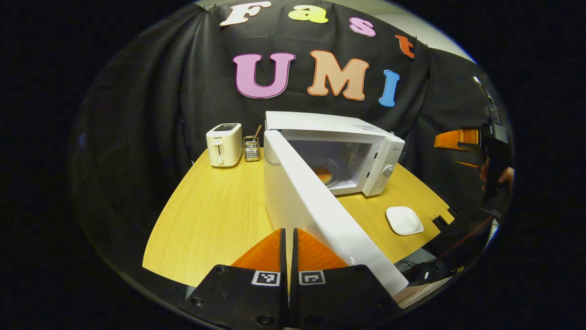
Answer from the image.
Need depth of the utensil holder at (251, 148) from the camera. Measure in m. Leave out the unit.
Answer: 0.679
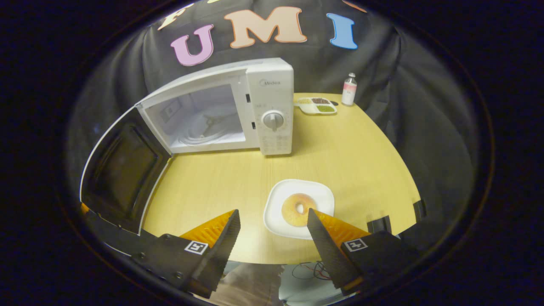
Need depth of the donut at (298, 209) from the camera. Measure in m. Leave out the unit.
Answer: 0.259
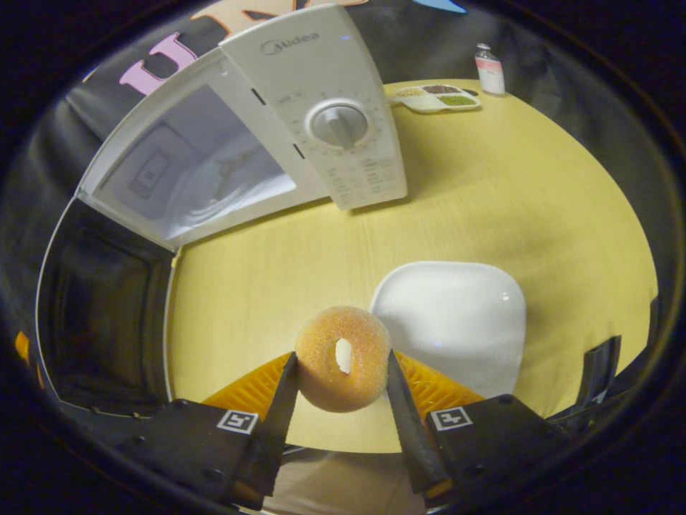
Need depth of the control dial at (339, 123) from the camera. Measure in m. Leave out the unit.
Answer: 0.140
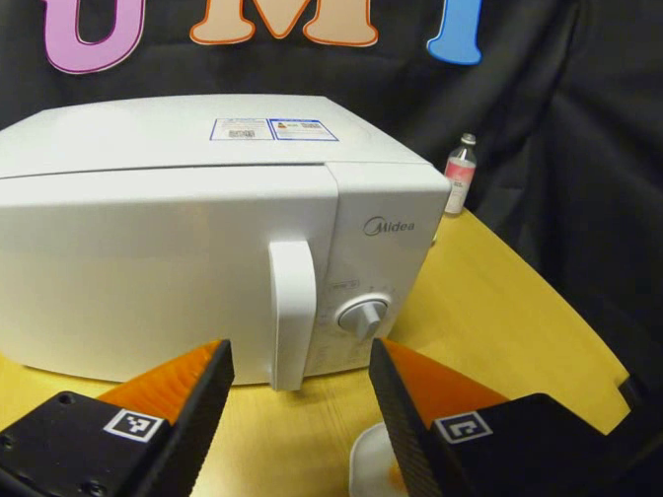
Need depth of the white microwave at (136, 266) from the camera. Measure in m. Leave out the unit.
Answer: 0.145
